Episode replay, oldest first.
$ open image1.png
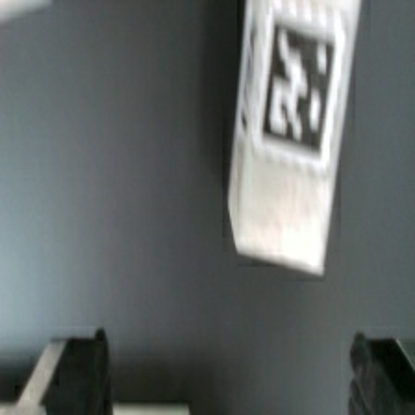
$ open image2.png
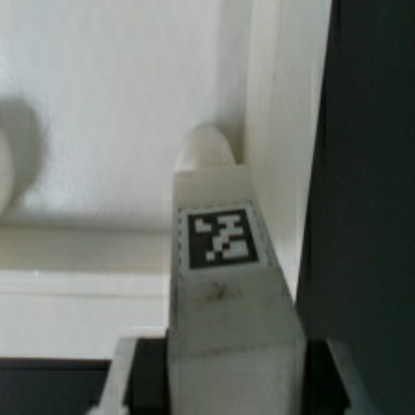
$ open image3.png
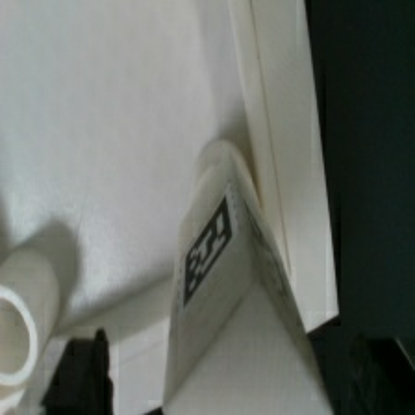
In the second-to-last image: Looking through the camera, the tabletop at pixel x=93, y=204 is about 16 centimetres away.
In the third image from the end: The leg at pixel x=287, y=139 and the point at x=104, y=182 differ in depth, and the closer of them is the leg at pixel x=287, y=139.
